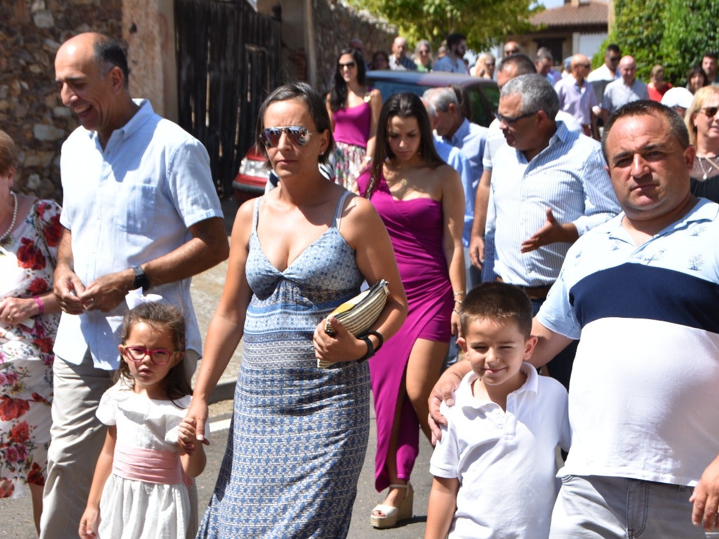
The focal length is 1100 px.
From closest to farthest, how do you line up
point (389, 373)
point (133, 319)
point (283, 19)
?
point (133, 319) < point (389, 373) < point (283, 19)

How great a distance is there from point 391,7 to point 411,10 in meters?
0.78

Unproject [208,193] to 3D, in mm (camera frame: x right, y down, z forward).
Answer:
(-585, -296, 4289)

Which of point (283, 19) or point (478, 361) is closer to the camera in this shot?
point (478, 361)

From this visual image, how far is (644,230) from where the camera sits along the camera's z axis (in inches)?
117

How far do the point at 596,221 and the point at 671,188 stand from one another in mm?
2149

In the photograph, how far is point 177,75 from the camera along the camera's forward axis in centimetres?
1286

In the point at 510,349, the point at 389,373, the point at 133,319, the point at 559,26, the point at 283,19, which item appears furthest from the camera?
the point at 559,26

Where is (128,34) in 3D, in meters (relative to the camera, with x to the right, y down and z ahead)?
(-2.35, -2.39, 11.24)

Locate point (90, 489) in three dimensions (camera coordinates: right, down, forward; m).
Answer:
(-1.03, 0.84, 4.23)

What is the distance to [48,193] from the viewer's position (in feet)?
35.7

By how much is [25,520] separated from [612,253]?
12.0 feet

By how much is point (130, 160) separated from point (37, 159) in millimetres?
6847

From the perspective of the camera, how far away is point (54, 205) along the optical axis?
4770 mm

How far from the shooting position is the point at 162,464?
395 centimetres

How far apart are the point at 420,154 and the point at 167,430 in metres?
2.44

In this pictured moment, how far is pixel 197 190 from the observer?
4247mm

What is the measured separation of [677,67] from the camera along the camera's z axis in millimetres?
26300

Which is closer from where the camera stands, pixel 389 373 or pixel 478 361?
pixel 478 361

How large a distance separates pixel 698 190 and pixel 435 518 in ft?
9.12

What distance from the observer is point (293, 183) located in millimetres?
3804

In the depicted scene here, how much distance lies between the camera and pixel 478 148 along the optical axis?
863 centimetres

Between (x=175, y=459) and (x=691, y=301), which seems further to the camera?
(x=175, y=459)
